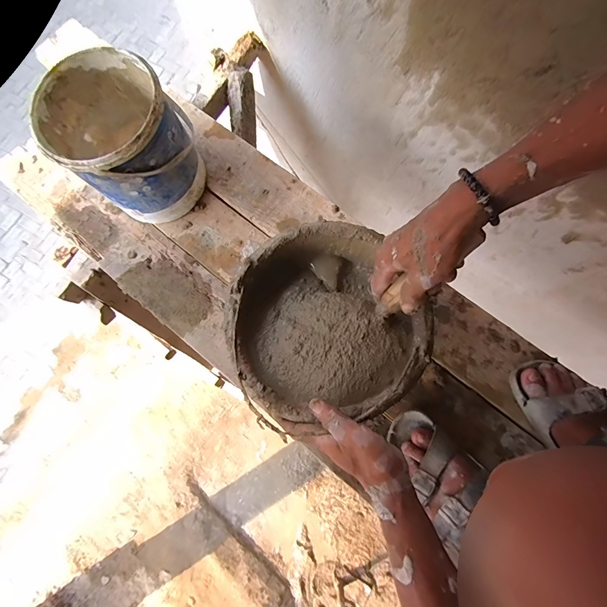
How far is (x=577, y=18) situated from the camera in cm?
40.8

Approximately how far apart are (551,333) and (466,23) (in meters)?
0.91

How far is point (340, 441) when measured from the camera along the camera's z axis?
338 mm

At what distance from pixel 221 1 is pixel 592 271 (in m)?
1.17

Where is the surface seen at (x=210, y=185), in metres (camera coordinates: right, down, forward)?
(-0.175, -0.221, 0.625)

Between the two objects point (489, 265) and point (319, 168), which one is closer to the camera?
point (489, 265)

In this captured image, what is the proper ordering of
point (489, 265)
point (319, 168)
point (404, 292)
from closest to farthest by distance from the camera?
1. point (404, 292)
2. point (489, 265)
3. point (319, 168)

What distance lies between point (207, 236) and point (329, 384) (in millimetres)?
368

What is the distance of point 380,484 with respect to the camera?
0.32m

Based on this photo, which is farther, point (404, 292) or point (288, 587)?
point (288, 587)

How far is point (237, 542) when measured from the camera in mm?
2257

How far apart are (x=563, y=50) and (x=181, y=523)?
112.18 inches

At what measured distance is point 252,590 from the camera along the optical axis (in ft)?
7.06

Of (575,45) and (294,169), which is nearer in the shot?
(575,45)

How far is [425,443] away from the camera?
0.49 meters

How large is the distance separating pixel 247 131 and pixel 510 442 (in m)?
0.82

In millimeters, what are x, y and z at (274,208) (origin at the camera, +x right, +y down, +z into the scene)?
(-52, -172, 605)

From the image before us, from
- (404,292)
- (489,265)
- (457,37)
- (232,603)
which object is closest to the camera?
(404,292)

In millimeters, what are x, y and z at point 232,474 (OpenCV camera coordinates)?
(-515, 1245, 2434)

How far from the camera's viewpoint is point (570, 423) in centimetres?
45.6

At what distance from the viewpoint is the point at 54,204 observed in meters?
0.62

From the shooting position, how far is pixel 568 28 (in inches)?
16.62

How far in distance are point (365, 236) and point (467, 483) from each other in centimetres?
35.4
